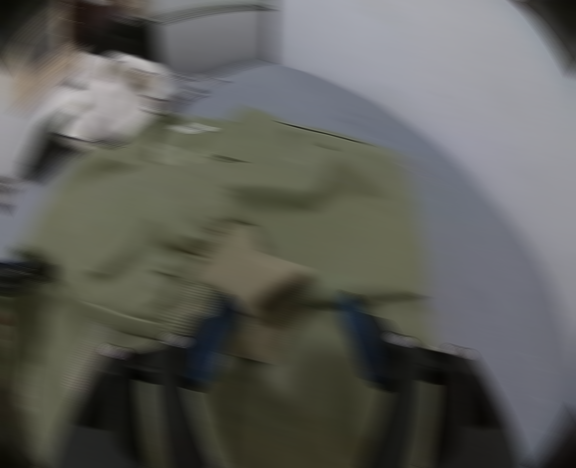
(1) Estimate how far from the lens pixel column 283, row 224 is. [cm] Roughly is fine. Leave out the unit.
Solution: 20
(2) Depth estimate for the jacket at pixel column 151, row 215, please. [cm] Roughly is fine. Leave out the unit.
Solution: 14
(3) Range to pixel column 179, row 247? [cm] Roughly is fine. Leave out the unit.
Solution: 13
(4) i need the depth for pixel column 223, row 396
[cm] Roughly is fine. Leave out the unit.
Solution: 11
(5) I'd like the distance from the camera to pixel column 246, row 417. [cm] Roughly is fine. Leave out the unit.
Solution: 10
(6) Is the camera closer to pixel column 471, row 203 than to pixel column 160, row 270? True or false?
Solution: False.
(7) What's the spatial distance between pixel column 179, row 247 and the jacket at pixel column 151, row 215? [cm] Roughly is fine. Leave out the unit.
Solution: 4
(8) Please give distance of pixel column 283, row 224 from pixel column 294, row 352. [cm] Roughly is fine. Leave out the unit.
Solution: 11
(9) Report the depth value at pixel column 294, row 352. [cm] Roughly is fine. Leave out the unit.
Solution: 13
